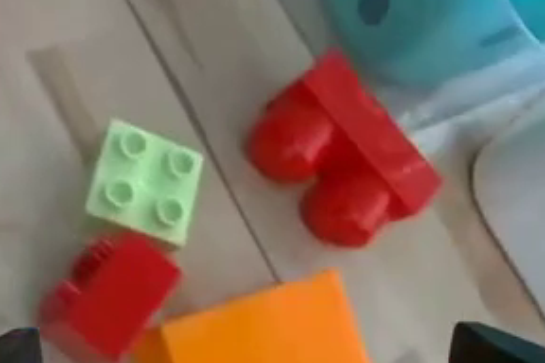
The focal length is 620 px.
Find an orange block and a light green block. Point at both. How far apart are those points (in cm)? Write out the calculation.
Orange block: at (267, 358), depth ≈ 17.6 cm
Light green block: at (146, 180), depth ≈ 18.4 cm
Gap in the image plane ≈ 6.3 cm
Depth gap = 18.4 - 17.6 = 0.8 cm
Distance = √(gap in the image plane² + depth gap²) = √(6.3² + 0.8²) = 6.4 cm
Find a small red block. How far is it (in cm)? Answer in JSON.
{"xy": [112, 293], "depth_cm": 16.0}
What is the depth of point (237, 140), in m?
0.225
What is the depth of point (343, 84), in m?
0.211
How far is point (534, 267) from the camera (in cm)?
26.1
